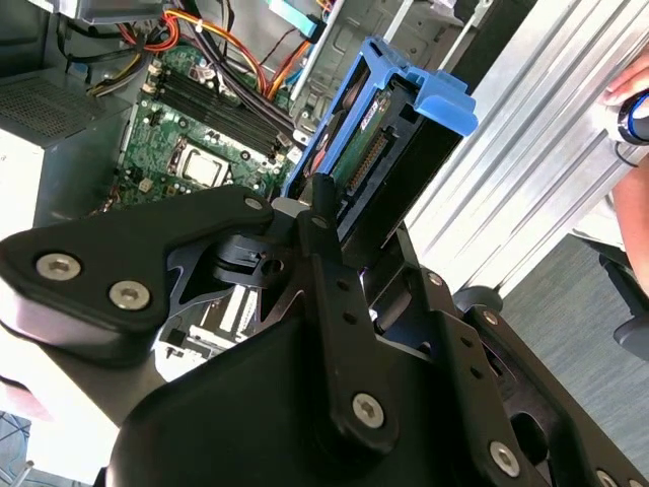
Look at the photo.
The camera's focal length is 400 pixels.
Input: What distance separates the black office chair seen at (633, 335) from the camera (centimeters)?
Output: 68.3 cm.
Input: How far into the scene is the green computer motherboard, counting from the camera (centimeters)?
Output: 45.6 cm.
